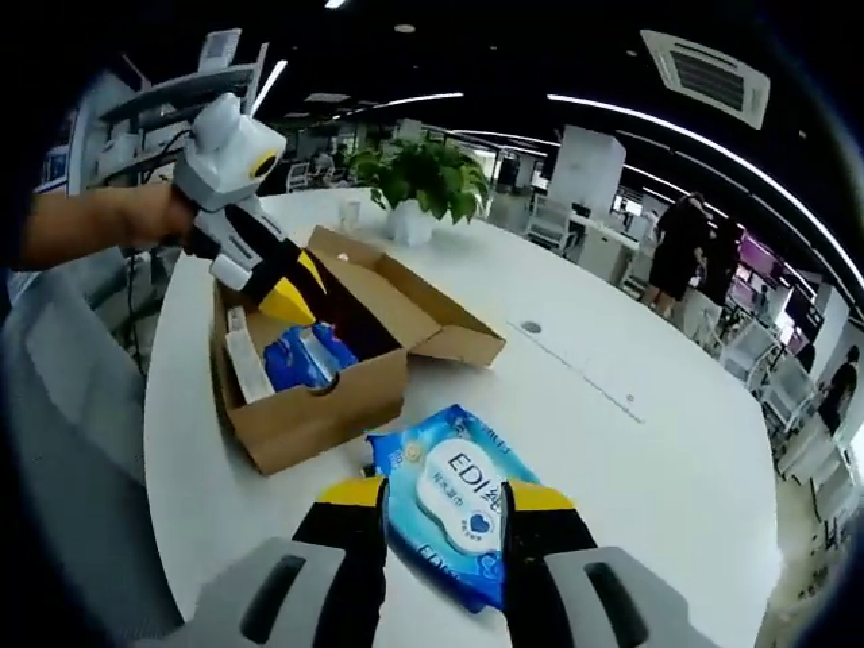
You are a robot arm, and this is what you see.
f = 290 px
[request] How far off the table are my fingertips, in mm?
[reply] 122 mm
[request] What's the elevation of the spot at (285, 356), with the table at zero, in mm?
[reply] 41 mm
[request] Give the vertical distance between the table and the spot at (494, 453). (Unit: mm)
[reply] 35 mm
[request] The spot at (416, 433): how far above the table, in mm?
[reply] 42 mm
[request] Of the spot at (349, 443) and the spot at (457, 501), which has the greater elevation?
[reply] the spot at (457, 501)
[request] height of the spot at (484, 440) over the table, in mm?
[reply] 36 mm
